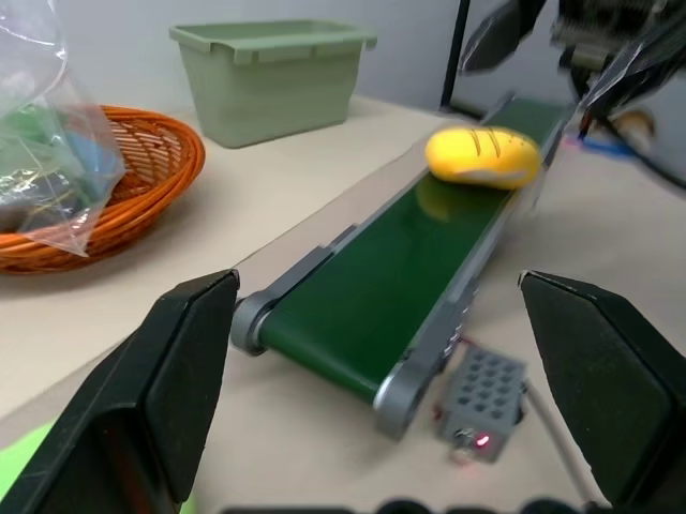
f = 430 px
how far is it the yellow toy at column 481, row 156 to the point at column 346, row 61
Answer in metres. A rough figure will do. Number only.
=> 0.37
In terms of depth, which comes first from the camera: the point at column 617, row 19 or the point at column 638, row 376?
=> point at column 638, row 376
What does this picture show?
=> A gripper's view of a yellow bread-shaped object riding on a small green conveyor belt on a table, with a basket and a bin nearby.
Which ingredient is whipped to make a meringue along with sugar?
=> Egg whites
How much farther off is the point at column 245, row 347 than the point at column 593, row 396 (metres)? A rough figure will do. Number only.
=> 0.16
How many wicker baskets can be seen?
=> One
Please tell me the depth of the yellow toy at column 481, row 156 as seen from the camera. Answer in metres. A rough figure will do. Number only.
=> 0.35
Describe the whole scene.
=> A small conveyor with a green belt stands on a pale tabletop, carrying a yellow bread-shaped object near its far end. An orange wicker basket with a clear plastic bag and a light green bin are on the left, and a grey box with a glowing red light sits beside the conveyor. Dark gripper fingers frame the view on both sides, and part of another machine is visible at the upper right.
